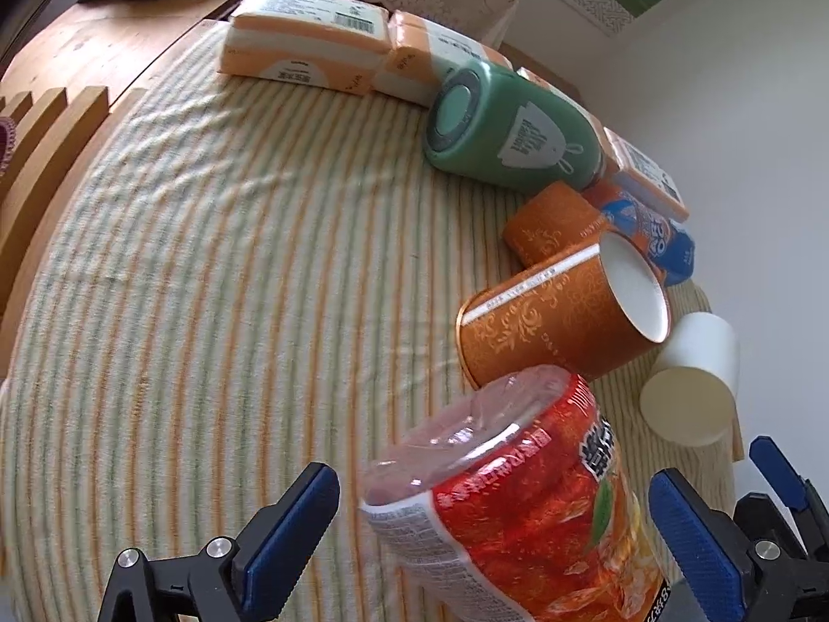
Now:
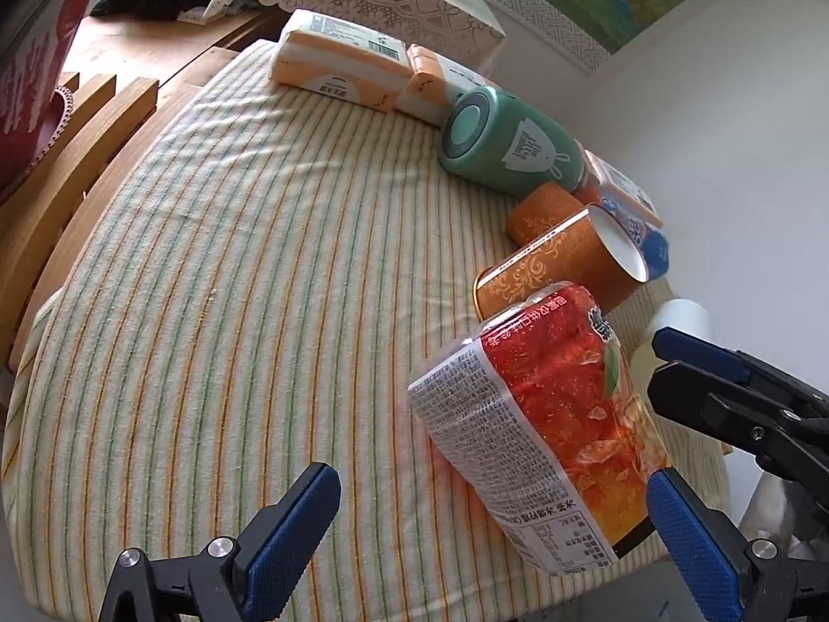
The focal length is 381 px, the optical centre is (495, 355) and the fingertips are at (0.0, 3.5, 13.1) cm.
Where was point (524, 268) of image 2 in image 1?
[515, 313]
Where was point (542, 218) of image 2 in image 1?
[546, 230]
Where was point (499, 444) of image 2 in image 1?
[459, 593]
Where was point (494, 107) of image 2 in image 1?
[487, 90]
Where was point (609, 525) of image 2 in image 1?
out of view
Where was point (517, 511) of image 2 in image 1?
out of view
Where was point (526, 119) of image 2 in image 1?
[528, 104]
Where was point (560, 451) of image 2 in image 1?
[529, 604]
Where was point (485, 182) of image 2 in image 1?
[480, 178]
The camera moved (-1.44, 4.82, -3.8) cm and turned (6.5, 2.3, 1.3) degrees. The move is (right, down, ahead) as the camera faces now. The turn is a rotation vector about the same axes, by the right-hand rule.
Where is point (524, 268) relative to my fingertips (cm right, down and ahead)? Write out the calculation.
In image 1: (515, 313)
Lens distortion: small
With the camera's turn undone = (515, 313) rotated by (-6.5, -2.3, -1.3) degrees = (499, 356)
Parallax in y = 356 − 268 = 88 px
Pixels from centre = 356 − 355 = 1 px
Depth = (focal length × move down − pixels from centre × move ahead) / parallax = (381 × 4.82 − 1 × (-3.8)) / 88 = (1836.42 − (-3.8)) / 88 = 1840.22 / 88 = 20.9 cm
Right of the camera = (x − centre x) × depth / focal length = (524 − 495) × 20.9 / 381 = 1.6 cm
Down from the camera = (y − centre y) × depth / focal length = (268 − 355) × 20.9 / 381 = -4.8 cm
Offset = (right, down, depth) − fingertips = (1.6, -4.8, 20.9) − (0.0, 3.5, 13.1) = (1.6, -8.3, 7.8) cm
Would closing now pinch that exact spot? no
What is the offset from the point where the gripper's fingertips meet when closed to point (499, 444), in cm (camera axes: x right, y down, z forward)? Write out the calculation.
In image 1: (459, 593)
Lens distortion: too large to triangulate
Estimated depth ≈ 12.6 cm
Right of the camera = (x − centre x) × depth / focal length = (499 − 495) × 12.6 / 381 = 0.1 cm
Down from the camera = (y − centre y) × depth / focal length = (444 − 355) × 12.6 / 381 = 2.9 cm
Offset = (right, down, depth) − fingertips = (0.1, 2.9, 12.6) − (0.0, 3.5, 13.1) = (0.1, -0.6, -0.5) cm
Would closing now pinch that exact spot? yes
